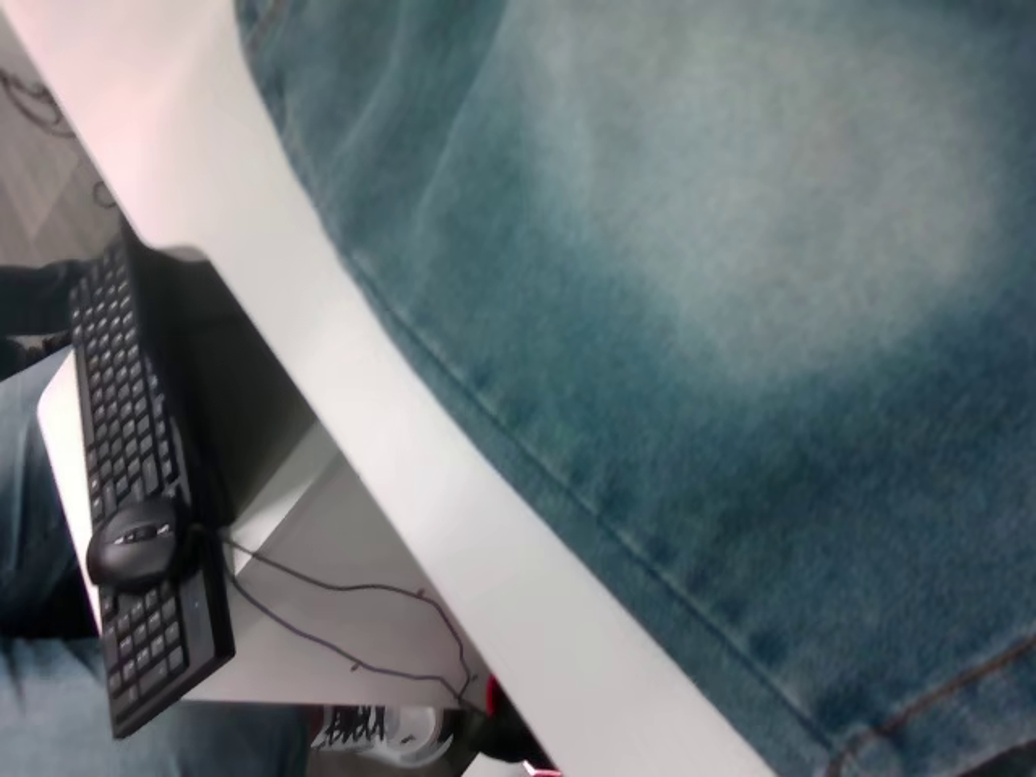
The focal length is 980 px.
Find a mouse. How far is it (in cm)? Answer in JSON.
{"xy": [135, 549], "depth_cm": 74.6}
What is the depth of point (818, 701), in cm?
21.4
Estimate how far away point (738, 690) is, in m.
0.226
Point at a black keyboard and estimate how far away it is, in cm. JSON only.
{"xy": [167, 638], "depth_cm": 72.6}
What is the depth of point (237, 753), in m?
0.865
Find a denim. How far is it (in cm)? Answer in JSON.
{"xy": [696, 251], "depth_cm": 26.3}
